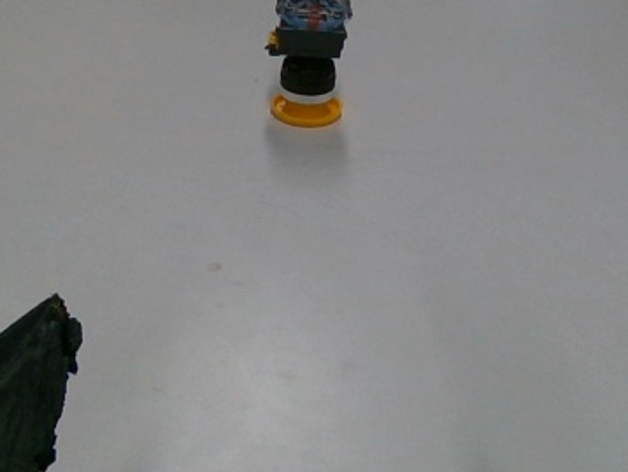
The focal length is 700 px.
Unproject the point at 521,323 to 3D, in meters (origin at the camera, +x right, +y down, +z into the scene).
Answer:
(0.076, 0.032, 0.262)

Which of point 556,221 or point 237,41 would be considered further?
point 237,41

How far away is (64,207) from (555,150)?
251 mm

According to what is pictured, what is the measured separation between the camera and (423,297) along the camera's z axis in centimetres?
27.0

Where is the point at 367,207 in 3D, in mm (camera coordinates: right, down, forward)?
(24, -13, 317)

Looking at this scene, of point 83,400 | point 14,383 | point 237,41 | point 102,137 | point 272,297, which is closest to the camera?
point 14,383

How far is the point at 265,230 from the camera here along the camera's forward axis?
0.982 feet

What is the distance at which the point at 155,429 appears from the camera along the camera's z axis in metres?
0.214

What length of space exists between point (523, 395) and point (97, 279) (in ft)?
0.521

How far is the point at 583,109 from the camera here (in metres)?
0.418

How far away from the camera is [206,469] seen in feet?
0.669

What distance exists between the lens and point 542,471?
211 mm

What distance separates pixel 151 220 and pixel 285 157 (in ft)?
0.264

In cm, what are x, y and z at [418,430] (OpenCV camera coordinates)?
(3.2, 5.9, 22.0)

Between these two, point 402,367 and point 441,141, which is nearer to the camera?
point 402,367

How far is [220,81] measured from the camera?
16.42 inches

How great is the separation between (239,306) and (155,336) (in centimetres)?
3.3

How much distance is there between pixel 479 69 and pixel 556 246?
19.3cm

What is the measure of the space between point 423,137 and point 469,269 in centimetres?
11.1

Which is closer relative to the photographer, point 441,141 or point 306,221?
point 306,221

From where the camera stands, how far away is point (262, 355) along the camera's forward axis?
24.1cm

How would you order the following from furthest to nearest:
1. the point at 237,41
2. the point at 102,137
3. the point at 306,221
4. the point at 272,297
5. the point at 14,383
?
the point at 237,41
the point at 102,137
the point at 306,221
the point at 272,297
the point at 14,383

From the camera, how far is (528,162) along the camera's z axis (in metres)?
0.361
